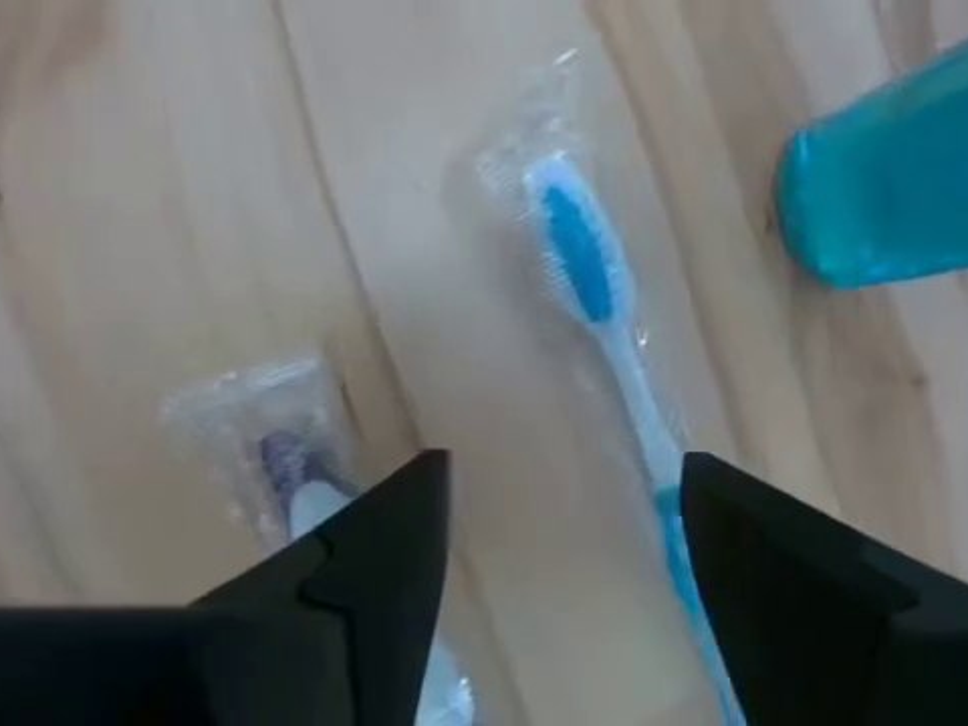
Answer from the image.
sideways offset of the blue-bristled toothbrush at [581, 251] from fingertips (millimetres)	right: 4
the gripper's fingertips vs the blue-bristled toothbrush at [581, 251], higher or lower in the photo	lower
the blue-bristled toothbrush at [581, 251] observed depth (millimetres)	125
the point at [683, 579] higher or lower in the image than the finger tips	lower
